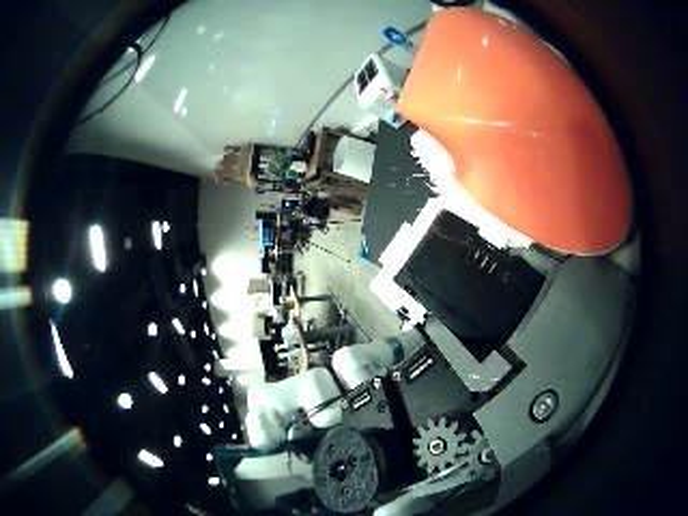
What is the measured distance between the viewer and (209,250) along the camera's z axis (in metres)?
4.964

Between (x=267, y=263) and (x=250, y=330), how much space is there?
3016mm

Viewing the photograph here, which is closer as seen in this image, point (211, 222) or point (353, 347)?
point (353, 347)

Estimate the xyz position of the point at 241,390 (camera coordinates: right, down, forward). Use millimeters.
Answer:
(-4958, 6767, 5745)

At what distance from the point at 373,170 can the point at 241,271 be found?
6.161m

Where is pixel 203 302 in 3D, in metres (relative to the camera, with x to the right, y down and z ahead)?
(-5.354, 1.832, 4.982)

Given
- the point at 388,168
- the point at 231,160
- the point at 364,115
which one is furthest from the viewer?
the point at 231,160

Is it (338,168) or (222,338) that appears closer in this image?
(338,168)

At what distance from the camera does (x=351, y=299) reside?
2325 mm

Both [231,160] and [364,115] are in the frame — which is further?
[231,160]

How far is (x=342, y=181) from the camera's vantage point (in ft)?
4.494

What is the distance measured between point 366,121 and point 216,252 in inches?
248.12

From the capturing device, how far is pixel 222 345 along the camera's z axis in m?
5.537

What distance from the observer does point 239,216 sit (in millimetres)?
5066

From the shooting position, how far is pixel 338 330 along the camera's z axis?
200.7 cm

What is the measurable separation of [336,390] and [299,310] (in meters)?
2.064

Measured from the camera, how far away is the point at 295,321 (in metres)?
1.897

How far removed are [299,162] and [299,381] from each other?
1.570 metres

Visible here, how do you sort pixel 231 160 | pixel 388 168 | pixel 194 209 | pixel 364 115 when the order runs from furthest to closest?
pixel 194 209 > pixel 231 160 > pixel 364 115 > pixel 388 168

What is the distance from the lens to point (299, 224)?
4640 mm

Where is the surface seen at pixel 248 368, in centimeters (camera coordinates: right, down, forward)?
(-418.8, 514.1, 576.2)

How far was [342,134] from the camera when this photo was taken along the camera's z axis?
1.141m

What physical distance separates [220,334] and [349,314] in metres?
6.577
